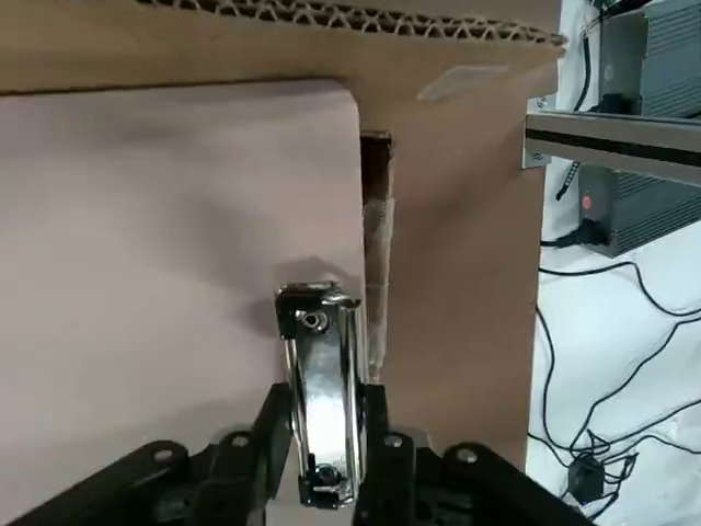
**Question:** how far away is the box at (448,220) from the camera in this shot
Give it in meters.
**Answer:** About 0.482 m.

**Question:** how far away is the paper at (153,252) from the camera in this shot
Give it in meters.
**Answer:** About 0.136 m.

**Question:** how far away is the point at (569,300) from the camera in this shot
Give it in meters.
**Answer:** About 0.598 m.

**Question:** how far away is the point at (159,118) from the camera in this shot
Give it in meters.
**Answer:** About 0.126 m.

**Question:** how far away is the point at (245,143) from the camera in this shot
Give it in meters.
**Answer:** About 0.129 m.

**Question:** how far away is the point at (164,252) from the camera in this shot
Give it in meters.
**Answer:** About 0.137 m.

